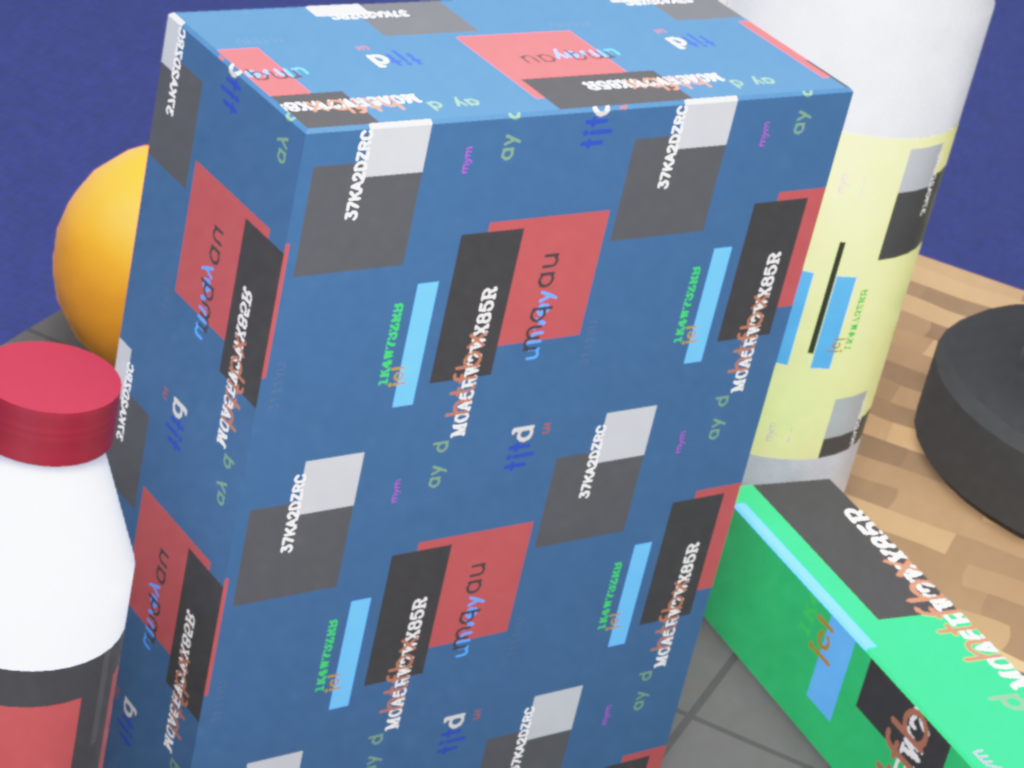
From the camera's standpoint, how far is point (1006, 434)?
0.880 m

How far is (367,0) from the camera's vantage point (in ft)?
10.604

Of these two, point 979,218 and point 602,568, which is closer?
point 602,568

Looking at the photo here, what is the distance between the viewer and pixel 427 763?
66.1cm

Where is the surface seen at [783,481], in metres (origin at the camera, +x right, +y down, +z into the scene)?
(0.084, 0.030, 0.817)

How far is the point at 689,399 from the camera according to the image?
646 mm

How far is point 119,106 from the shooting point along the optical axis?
280.5 centimetres

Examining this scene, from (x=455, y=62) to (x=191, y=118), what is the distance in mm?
60

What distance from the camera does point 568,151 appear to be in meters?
0.580

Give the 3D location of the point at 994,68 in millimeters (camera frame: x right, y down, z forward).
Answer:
(640, -419, 3486)

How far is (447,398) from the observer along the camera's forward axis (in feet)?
1.963

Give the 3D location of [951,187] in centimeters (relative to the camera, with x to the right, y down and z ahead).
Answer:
(51.6, -23.1, 308.7)

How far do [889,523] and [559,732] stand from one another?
22.9 cm

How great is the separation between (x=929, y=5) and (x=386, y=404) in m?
0.242

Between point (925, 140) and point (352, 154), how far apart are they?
27.2 centimetres

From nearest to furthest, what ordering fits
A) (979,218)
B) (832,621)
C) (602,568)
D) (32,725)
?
(32,725), (602,568), (832,621), (979,218)

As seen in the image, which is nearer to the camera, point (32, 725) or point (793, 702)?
point (32, 725)

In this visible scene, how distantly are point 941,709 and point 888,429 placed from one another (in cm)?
24.4

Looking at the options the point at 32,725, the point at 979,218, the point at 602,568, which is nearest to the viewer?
the point at 32,725

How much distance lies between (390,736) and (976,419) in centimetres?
31.5

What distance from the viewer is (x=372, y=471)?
597 millimetres

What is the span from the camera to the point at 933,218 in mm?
2994

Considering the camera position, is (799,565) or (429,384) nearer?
(429,384)
